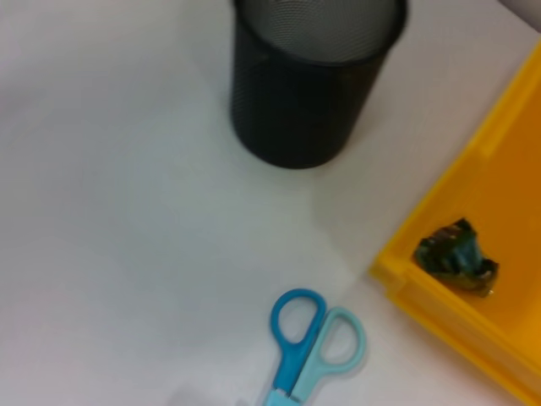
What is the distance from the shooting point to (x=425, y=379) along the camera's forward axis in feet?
0.91

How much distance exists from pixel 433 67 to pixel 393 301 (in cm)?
17.4

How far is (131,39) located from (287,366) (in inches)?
8.91

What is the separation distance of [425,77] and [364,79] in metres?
0.14

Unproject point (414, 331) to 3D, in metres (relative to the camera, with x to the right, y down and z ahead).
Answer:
(0.077, 0.070, 0.285)

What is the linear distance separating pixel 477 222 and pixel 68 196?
241mm

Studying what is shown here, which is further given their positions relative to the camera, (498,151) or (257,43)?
(498,151)

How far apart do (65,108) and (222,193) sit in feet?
0.35

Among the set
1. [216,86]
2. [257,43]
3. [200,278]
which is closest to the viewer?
[257,43]

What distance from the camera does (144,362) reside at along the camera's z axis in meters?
0.26

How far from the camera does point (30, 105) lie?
308 millimetres

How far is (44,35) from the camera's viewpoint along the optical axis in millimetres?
328

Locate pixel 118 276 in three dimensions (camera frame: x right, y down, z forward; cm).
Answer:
(-8.4, 3.9, 27.6)

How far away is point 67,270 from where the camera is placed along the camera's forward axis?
0.27 m

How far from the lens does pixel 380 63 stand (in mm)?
234

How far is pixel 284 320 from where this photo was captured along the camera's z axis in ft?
0.91

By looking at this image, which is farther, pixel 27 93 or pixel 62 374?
pixel 27 93

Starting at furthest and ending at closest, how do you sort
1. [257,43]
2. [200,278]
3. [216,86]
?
[216,86], [200,278], [257,43]

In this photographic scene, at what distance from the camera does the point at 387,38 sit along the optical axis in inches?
9.55

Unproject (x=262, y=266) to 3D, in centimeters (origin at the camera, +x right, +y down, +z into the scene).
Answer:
(-0.8, 3.5, 28.8)

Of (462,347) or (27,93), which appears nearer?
(462,347)

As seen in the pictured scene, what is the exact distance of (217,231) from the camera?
0.960ft

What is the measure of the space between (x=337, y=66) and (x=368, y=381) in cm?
16.3
